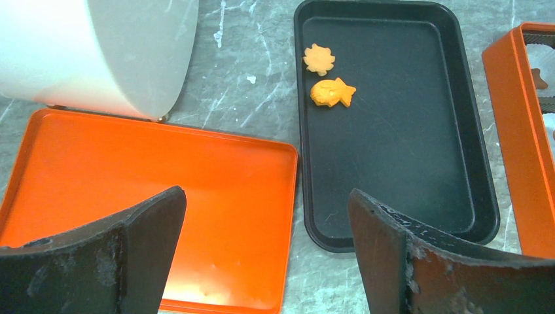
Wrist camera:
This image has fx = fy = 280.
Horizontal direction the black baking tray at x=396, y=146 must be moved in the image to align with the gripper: left.
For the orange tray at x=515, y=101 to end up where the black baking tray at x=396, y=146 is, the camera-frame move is 15.4cm left, 5.9cm down and 0.9cm forward.
